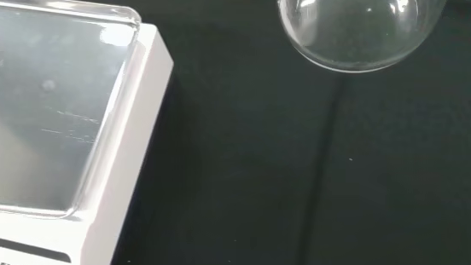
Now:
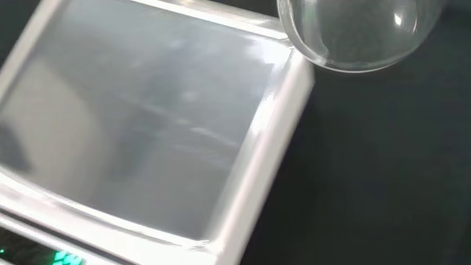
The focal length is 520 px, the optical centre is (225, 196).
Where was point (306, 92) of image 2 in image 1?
[172, 73]
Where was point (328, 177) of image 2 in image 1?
[200, 146]
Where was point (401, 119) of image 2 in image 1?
[259, 87]
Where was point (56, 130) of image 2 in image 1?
out of view
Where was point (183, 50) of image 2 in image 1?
[42, 43]
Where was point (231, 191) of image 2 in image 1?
[94, 162]
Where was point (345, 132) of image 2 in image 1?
[211, 105]
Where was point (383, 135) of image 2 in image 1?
[244, 102]
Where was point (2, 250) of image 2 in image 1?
out of view
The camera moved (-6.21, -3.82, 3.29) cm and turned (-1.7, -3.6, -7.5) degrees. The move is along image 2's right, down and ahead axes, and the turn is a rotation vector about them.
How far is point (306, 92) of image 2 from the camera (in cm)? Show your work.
In image 1: (172, 73)
Lens distortion: small
With the camera's turn undone = (172, 73) rotated by (1.7, 3.6, 7.5) degrees = (222, 53)
Shift in x = 222 - 306 = -84 px
Pixels from centre = 222 - 225 = -3 px
Depth = (focal length * move right - pixels from centre * move ahead) / shift = (520 * (-6.21) - (-3) * 3.29) / (-84) = (-3229.2 - (-9.87)) / (-84) = -3219.33 / (-84) = 38.3 cm
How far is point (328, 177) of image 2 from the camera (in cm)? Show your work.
In image 1: (200, 146)
Lens distortion: small
With the camera's turn undone = (200, 146) rotated by (1.7, 3.6, 7.5) degrees = (240, 130)
Shift in x = 240 - 328 = -88 px
Pixels from centre = 240 - 225 = 15 px
Depth = (focal length * move right - pixels from centre * move ahead) / shift = (520 * (-6.21) - 15 * 3.29) / (-88) = (-3229.2 - 49.35) / (-88) = -3278.55 / (-88) = 37.3 cm
